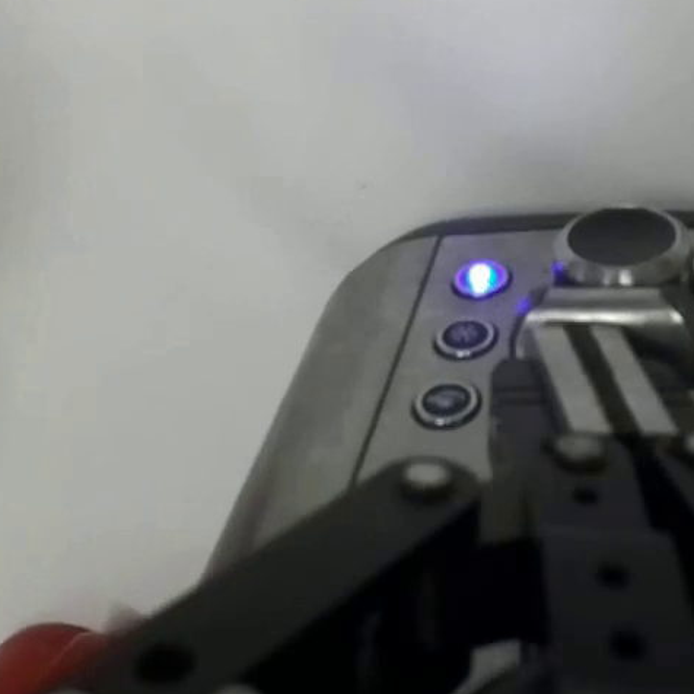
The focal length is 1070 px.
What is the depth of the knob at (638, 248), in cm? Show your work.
Physical size ≈ 2.4 cm
Endpoints: (554, 248), (690, 248)
Apparent size = 690 - 554 = 136 px
Distance = focal length × physical size / apparent size = 1070 × 2.4 / 136 = 18.9 cm
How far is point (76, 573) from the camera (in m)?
0.367
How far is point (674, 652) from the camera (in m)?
0.089
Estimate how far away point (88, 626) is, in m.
0.381
